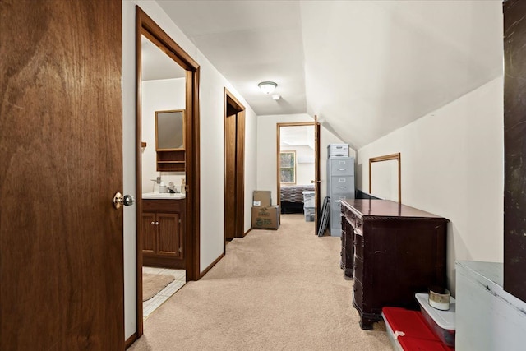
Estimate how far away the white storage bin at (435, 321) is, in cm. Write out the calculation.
Edge pixels: (450, 296), (450, 347)
Actual span ≈ 27.9 cm
Span in the image = 347 − 296 = 51 px
Focal length ≈ 250 px
Distance = focal length × actual span / span in the image = 250 × 27.9 / 51 = 136.8 cm
